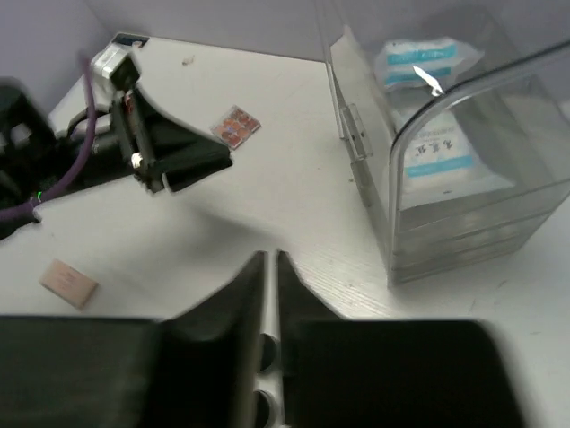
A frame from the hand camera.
Q1. How far away does the surface at [291, 152] sit from the point where this was shot, in centimeters?
A1. 57.6 cm

Q2. distance camera the surface at [438, 295]
Give it in centimeters.
A2. 42.3 cm

Q3. I need to know: is the surface at [418, 253] nearer the camera than the surface at [148, 300] is? Write 1 for yes and 0 for no.
A3. 1

Q4. The surface at [17, 390] — depth, in centimeters?
A4. 3.0 cm

Q5. Depth to the surface at [320, 65], please. Give it in centimeters.
A5. 64.8 cm

